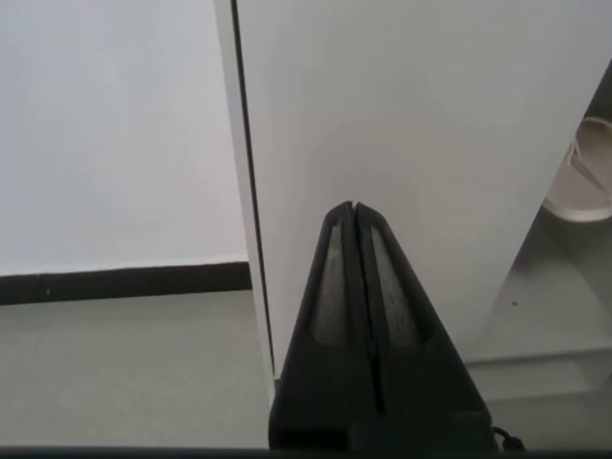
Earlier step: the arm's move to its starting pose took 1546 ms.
Compare the surface at (190, 364) with the point at (425, 128): which one is closer to the camera? the point at (425, 128)
how far away is the surface at (68, 160) from the surface at (463, 184)
Answer in inches. No need to be exact. 20 in
Not the pixel distance, the real one: how far is the cream slippers at (608, 172) from the point at (425, 128)? Answer in inches. No need to be exact. 12 in
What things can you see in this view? I can see a black gripper, a white panel, a pale footwear item on a shelf, a white wall with a dark baseboard, and a grey floor.
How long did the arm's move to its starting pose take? The move to the starting pose took 1546 ms.
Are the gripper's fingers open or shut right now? Shut, or nearly so
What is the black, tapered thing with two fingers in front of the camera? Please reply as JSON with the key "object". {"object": "gripper"}
